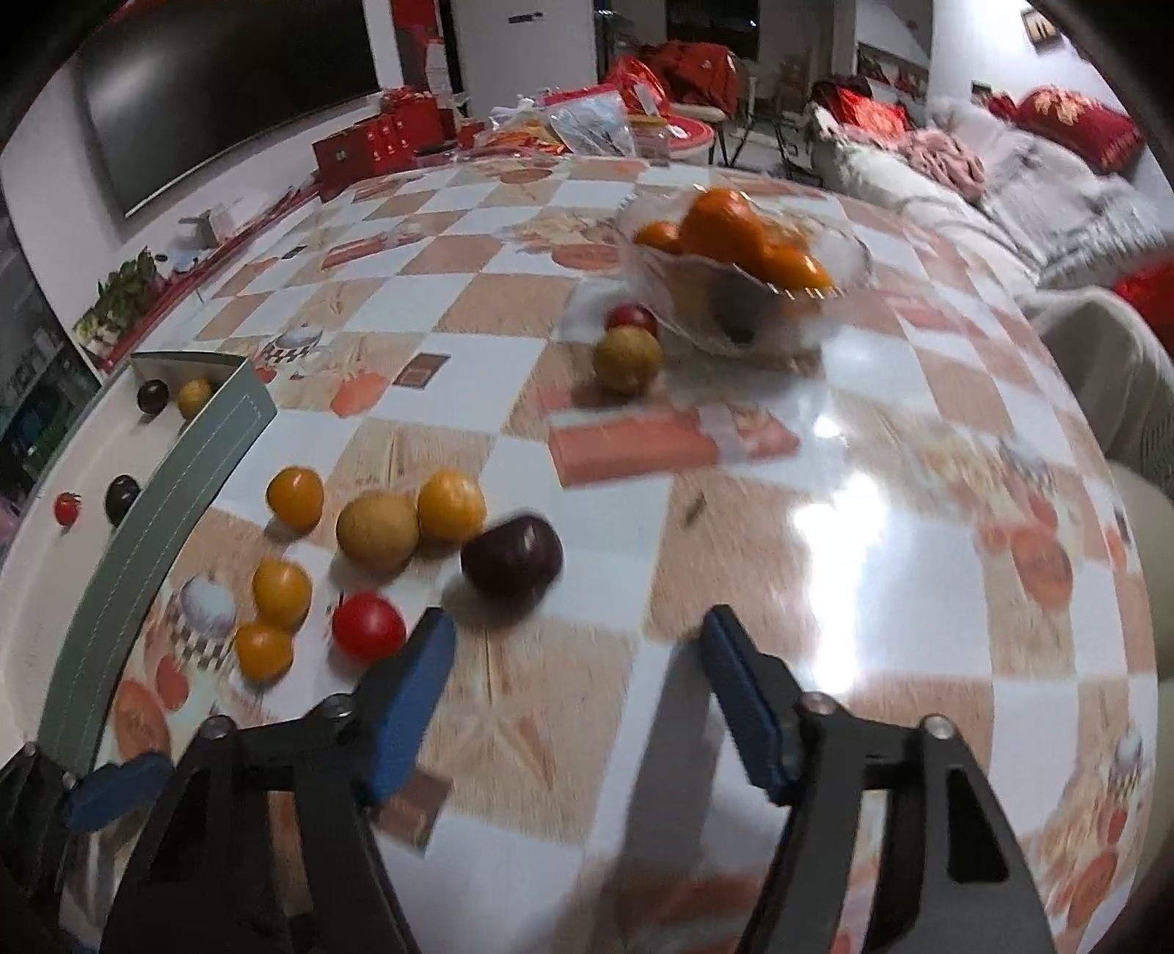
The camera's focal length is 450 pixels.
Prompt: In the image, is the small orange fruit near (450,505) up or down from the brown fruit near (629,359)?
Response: down

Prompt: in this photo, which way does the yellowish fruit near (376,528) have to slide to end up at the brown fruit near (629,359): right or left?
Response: right

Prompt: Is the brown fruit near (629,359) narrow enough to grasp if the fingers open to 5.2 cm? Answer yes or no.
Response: yes

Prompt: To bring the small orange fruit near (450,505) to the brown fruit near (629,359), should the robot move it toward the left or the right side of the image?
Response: right

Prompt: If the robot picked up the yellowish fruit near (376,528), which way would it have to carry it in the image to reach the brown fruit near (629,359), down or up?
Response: up

